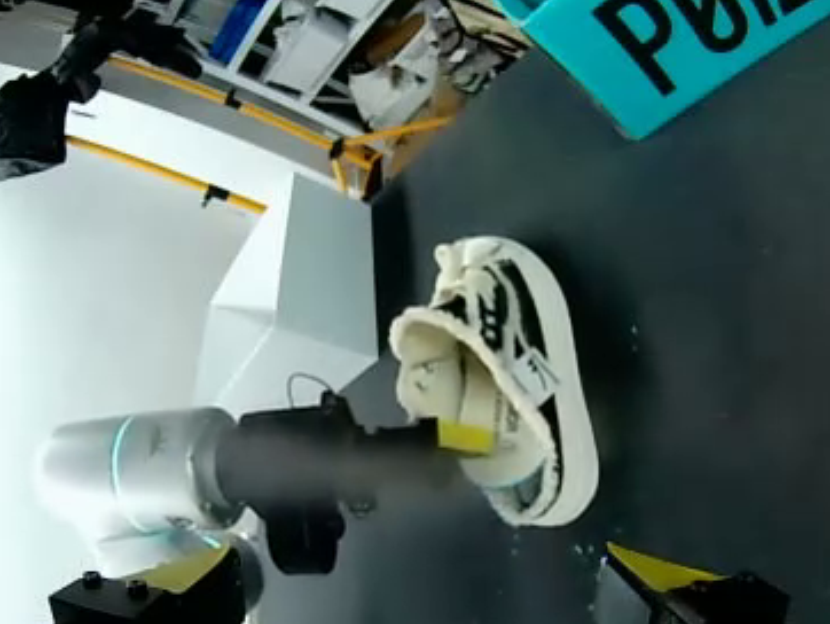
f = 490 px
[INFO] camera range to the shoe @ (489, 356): 0.313 metres
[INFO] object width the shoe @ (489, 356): 0.134 metres
